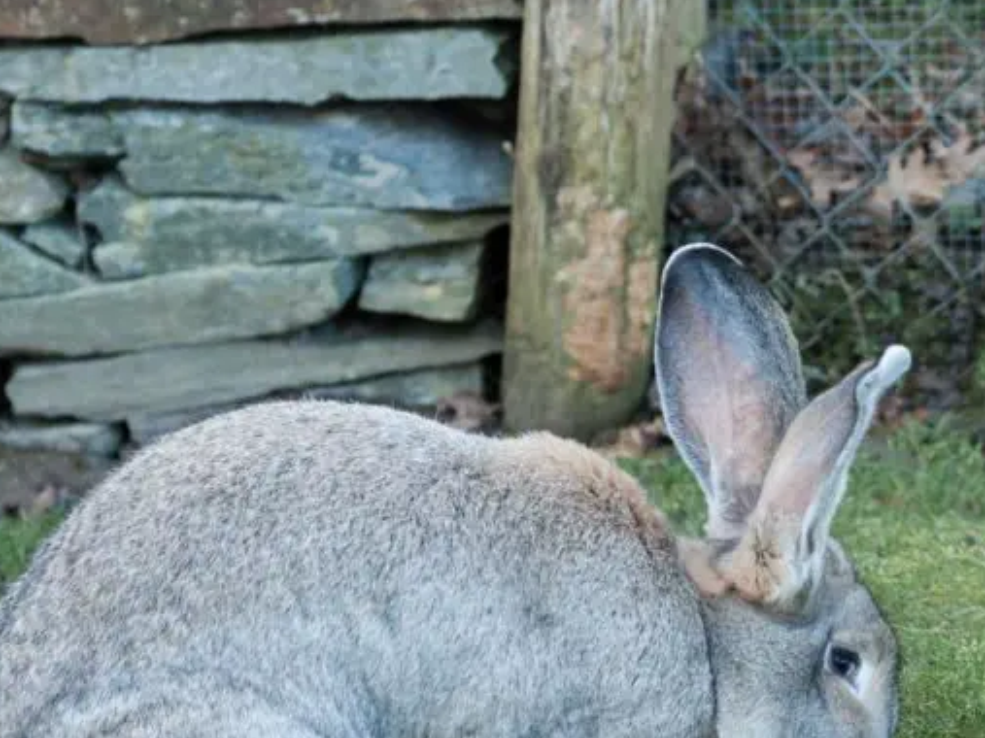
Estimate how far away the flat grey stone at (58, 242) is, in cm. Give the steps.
Edges: (22, 228), (86, 262)
True size ≈ 25.3 cm
Size in the image = √((86 − 22)² + (262 − 228)²) = 72 px
Focal length ≈ 2400 px
Distance from the camera = focal length × true size ÷ size in the image = 2400 × 25.3 ÷ 72 = 843.3 cm
